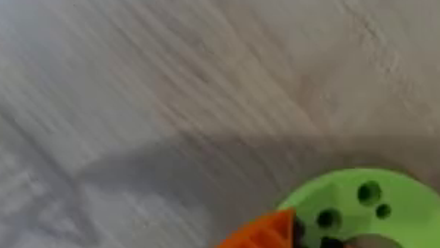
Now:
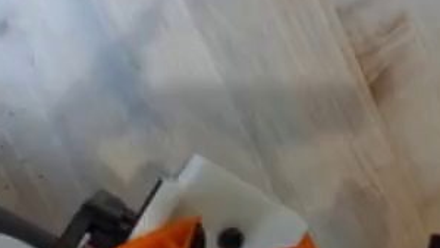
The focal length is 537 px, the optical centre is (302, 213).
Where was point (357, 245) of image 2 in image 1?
[199, 188]
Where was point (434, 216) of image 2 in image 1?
[330, 101]
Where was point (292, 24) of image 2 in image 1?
out of view
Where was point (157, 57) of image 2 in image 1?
out of view
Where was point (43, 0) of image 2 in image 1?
out of view
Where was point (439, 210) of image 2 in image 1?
[335, 89]
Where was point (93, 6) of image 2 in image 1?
out of view
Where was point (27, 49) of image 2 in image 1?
out of view
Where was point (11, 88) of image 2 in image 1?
out of view
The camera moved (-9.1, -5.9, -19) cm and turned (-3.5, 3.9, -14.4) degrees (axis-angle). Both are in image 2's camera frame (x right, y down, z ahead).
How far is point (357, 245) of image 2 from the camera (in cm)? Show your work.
Same point in image 1: (199, 188)
Lens distortion: small
Corrected for the turn = (199, 188) rotated by (3.5, -3.9, 14.4) degrees = (174, 125)
Parallax in x = 174 - 357 = -183 px
Pixels from centre = 174 - 302 = -128 px
Depth = (focal length * move right - pixels from centre * move ahead) / parallax = (537 * (-9.1) - (-128) * (-19)) / (-183) = (-4886.7 - 2432) / (-183) = -7318.7 / (-183) = 40.0 cm
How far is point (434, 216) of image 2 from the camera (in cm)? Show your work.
Same point in image 1: (330, 101)
Lens distortion: small
Corrected for the turn = (330, 101) rotated by (3.5, -3.9, 14.4) degrees = (325, 73)
Parallax in y = 73 - 216 = -143 px
Pixels from centre = 73 - 213 = -140 px
Depth = (focal length * move down - pixels from centre * move ahead) / parallax = (537 * (-5.9) - (-140) * (-19)) / (-143) = (-3168.3 - 2660) / (-143) = -5828.3 / (-143) = 40.8 cm
